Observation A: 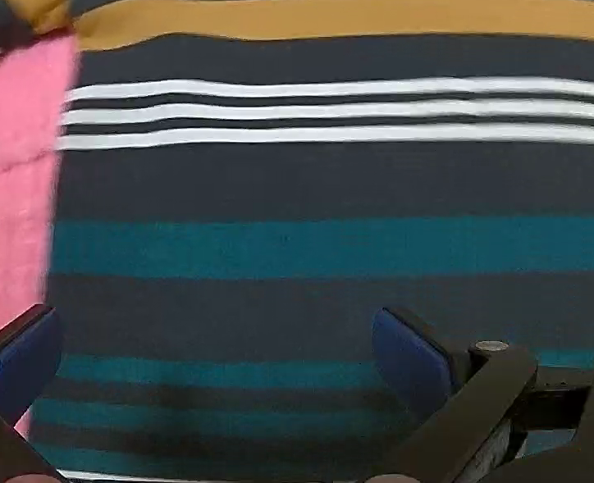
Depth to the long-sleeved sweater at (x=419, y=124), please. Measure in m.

0.297

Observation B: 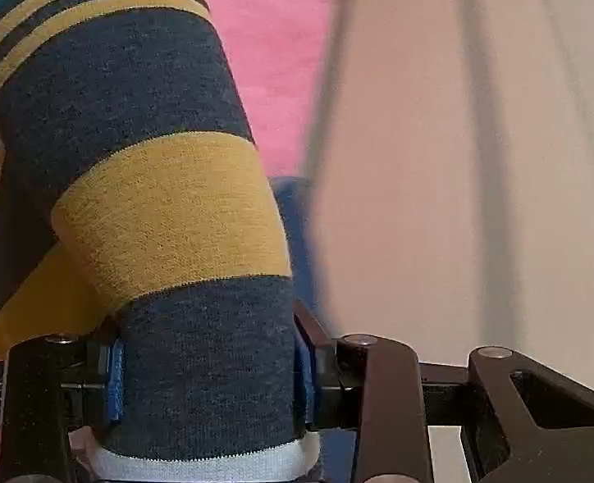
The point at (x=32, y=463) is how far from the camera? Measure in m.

0.063

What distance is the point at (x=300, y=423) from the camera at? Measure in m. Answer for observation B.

0.102

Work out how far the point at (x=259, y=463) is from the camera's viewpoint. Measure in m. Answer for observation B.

0.096

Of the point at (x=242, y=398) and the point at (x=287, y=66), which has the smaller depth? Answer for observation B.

point at (x=242, y=398)

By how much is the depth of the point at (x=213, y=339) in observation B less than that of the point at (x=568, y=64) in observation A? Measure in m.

0.207

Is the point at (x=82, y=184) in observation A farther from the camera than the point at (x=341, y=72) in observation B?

No.

